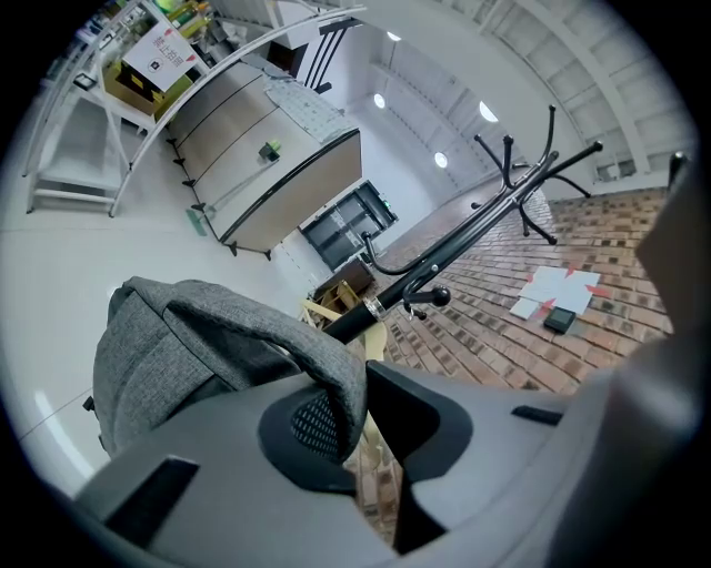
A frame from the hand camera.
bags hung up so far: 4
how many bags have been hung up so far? 4 bags
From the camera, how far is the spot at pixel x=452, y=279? approximately 1.06 m
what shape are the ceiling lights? they look round.
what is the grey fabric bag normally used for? it's used for carrying things around.
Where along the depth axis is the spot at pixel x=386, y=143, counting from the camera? approximately 4.57 m
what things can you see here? a coat rack, a grey bag, a brick wall, papers, partitions and a white shelf
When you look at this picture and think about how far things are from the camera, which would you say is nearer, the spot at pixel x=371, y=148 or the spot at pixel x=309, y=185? the spot at pixel x=309, y=185
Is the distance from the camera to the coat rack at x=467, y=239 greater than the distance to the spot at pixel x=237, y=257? no
